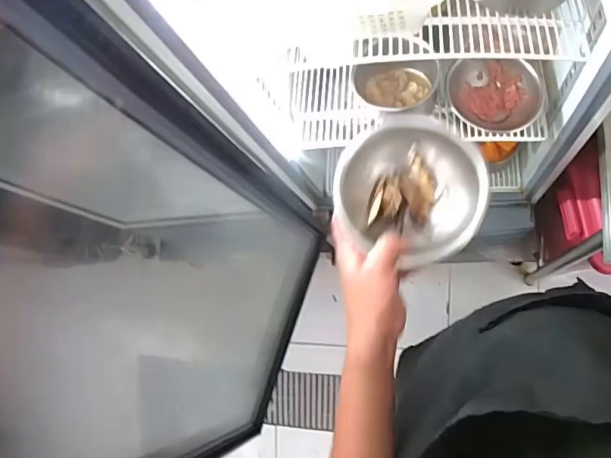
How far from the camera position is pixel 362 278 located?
439 mm

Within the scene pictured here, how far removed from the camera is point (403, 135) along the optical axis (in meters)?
0.468

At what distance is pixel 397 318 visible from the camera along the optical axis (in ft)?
1.493

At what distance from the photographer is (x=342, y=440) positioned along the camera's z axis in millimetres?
430

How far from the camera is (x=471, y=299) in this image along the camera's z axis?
57.54 inches

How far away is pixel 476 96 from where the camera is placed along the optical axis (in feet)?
2.347

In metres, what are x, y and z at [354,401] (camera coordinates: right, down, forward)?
(0.044, 0.166, 0.428)

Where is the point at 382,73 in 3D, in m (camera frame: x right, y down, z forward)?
(0.124, -0.271, 0.774)

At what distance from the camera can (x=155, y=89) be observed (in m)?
0.420

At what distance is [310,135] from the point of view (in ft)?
2.622

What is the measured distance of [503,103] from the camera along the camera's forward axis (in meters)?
0.700

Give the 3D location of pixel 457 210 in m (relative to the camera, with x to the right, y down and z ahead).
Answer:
(0.157, -0.021, 0.467)
